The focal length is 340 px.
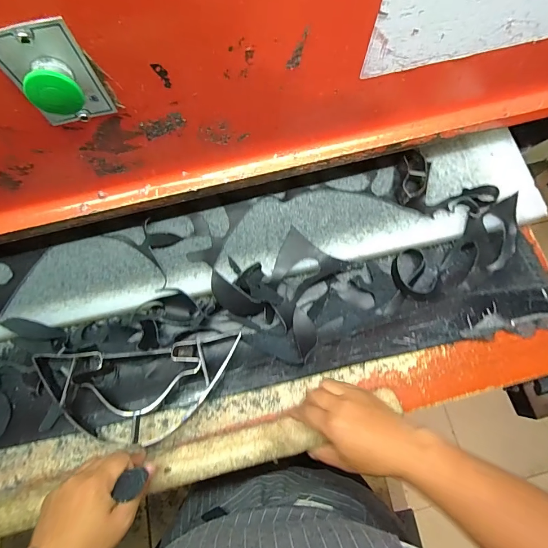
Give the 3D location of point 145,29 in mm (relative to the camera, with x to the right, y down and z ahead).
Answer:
(-99, -188, 261)

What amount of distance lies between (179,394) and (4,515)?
217mm

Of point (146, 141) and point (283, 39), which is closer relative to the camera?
point (283, 39)

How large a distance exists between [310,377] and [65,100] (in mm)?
401

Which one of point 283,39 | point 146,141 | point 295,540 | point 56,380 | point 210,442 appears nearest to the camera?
point 295,540

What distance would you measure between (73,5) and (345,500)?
59.0cm

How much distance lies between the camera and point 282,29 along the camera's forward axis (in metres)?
0.291

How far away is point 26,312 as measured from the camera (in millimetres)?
460

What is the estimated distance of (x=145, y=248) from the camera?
0.486m

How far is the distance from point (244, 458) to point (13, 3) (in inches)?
17.81

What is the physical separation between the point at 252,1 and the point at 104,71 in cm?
13.2

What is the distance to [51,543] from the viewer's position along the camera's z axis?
1.007 ft

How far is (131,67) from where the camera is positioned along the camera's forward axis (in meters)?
0.286

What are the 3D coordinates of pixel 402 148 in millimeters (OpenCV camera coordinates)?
(180, -176, 477)

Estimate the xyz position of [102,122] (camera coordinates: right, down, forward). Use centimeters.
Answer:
(-16.6, -14.7, 32.9)

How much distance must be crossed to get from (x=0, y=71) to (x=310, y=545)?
0.424 metres

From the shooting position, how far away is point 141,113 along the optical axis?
33.2 cm

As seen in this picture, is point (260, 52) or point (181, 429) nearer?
point (260, 52)

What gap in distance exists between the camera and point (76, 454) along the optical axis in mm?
431

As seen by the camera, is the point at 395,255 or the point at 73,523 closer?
the point at 73,523

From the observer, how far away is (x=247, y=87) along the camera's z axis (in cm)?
33.6

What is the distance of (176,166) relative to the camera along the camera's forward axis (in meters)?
0.422

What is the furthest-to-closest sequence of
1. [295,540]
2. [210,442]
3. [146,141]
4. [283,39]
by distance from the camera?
[210,442] > [146,141] > [283,39] > [295,540]
